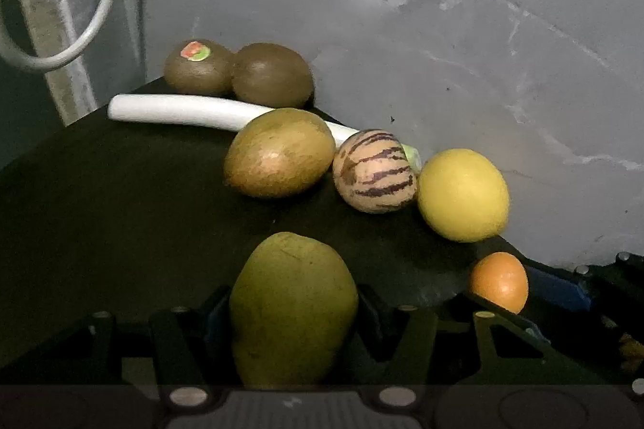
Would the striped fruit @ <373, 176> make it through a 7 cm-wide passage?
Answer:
yes
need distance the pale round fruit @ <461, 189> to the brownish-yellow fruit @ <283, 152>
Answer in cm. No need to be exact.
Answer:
approx. 10 cm
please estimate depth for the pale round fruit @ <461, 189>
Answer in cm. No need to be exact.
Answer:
approx. 18 cm
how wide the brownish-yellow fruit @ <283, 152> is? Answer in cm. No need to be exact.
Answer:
approx. 6 cm
